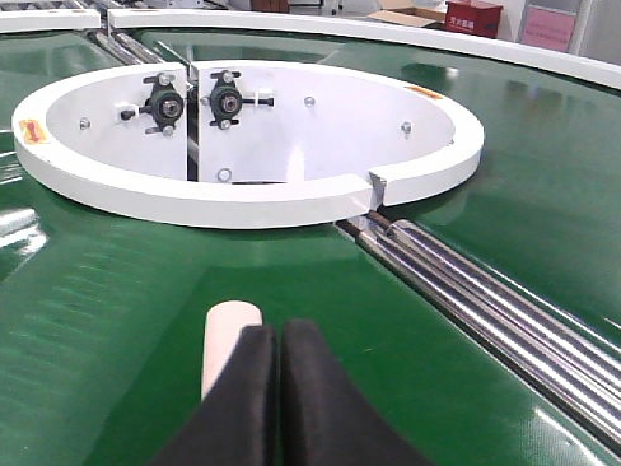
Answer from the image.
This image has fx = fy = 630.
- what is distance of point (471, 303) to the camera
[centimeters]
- 57.0cm
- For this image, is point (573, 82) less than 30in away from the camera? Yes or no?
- no
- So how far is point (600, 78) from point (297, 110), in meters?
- 0.666m
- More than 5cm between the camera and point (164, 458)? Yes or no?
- yes
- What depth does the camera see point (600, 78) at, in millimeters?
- 1351mm
